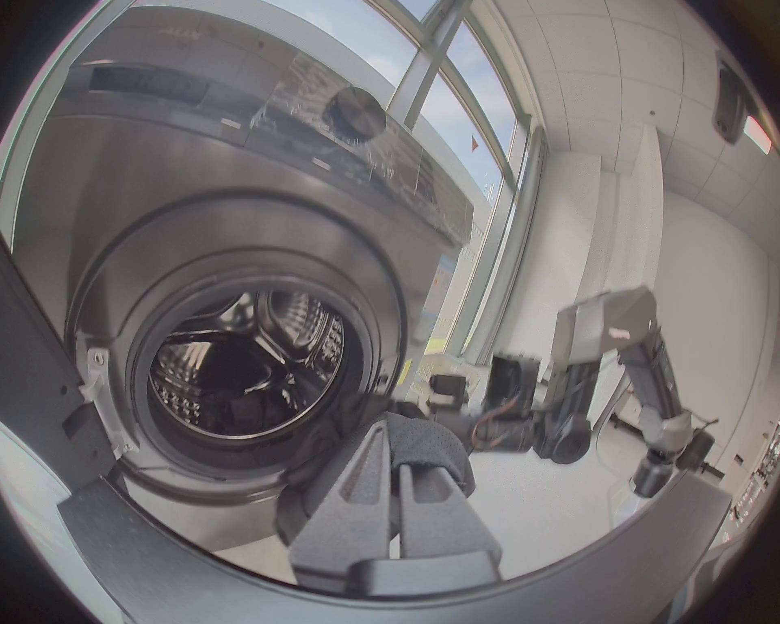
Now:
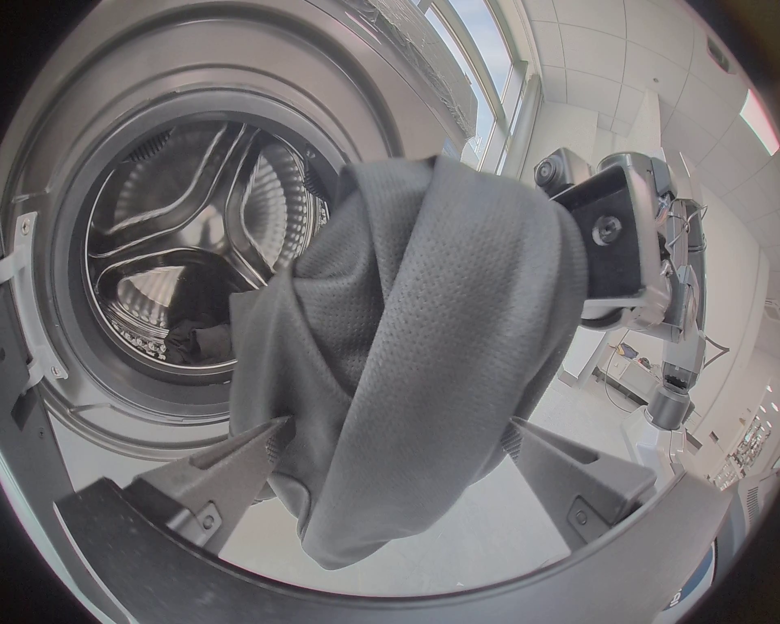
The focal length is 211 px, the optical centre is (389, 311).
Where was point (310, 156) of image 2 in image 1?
[324, 301]
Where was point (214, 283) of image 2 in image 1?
[239, 352]
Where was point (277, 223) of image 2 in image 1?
[298, 305]
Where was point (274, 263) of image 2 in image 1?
[296, 337]
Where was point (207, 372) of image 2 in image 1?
[242, 441]
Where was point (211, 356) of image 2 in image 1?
[242, 422]
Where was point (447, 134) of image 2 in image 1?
[442, 251]
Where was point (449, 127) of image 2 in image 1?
[444, 244]
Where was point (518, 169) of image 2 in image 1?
[526, 222]
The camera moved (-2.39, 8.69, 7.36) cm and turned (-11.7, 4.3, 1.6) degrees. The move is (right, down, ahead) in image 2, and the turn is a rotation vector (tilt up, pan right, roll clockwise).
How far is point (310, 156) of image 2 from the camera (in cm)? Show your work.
Match in image 1: (324, 301)
Lens distortion: too large to triangulate
Estimated depth ≈ 16.6 cm
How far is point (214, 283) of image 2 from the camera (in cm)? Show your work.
Match in image 1: (239, 352)
Lens distortion: too large to triangulate
Estimated depth ≈ 36.5 cm
